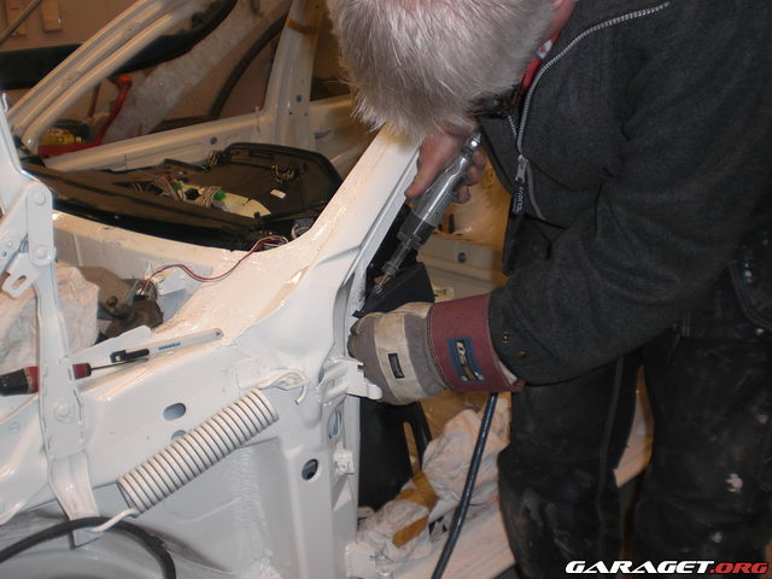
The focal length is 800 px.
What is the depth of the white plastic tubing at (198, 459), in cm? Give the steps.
Opposite edges: (125, 501), (270, 401)
Real size: about 18.2 cm
Size in the image = sqrt((270 - 125)^2 + (501 - 401)^2) = 176 px
Depth = focal length * real size / size in the image = 800 * 18.2 / 176 = 82.7 cm
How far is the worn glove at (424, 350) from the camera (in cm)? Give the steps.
Opposite edges: (349, 354), (491, 337)
Real size: about 16.2 cm
Size in the image = sqrt((491 - 349)^2 + (354 - 337)^2) = 143 px
Depth = focal length * real size / size in the image = 800 * 16.2 / 143 = 90.6 cm
